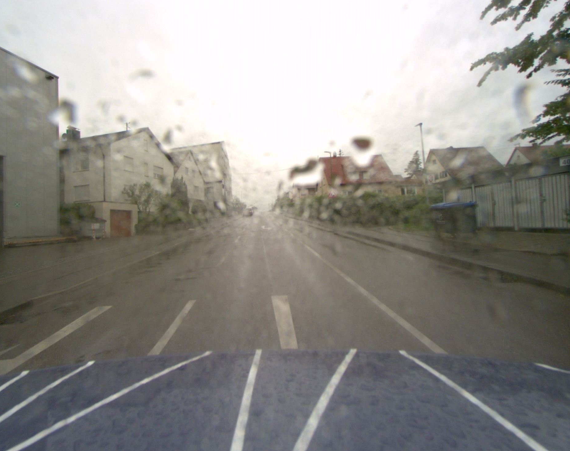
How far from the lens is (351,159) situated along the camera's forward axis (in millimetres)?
47546

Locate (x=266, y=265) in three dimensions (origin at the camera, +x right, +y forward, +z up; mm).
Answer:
(-595, 8351, -1181)

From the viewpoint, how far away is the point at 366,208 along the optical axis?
73.0ft

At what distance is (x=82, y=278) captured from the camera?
23.6ft

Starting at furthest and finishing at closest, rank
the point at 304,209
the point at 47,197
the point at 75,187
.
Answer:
1. the point at 304,209
2. the point at 75,187
3. the point at 47,197

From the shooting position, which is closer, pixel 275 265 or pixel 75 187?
pixel 275 265

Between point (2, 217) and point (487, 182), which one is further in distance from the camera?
point (2, 217)

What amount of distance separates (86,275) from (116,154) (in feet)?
67.2

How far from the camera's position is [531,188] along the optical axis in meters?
9.92

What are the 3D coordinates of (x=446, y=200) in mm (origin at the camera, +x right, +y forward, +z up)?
(7439, 13852, 1214)

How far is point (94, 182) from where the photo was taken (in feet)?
76.6

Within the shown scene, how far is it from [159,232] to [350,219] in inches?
627

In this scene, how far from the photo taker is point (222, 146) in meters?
57.4

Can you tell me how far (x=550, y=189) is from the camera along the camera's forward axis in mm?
9350

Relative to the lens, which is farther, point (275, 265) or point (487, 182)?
point (487, 182)

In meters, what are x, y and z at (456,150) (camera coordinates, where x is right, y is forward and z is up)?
(28.67, 49.71, 12.82)

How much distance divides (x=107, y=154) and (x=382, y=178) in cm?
3728

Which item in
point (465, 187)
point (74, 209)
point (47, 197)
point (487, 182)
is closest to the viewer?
point (487, 182)

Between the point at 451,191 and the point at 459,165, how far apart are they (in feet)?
131

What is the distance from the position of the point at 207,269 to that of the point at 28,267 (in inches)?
235

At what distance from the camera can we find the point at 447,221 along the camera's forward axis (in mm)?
10563

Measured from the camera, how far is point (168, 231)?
2248 centimetres

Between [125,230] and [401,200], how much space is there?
21910mm
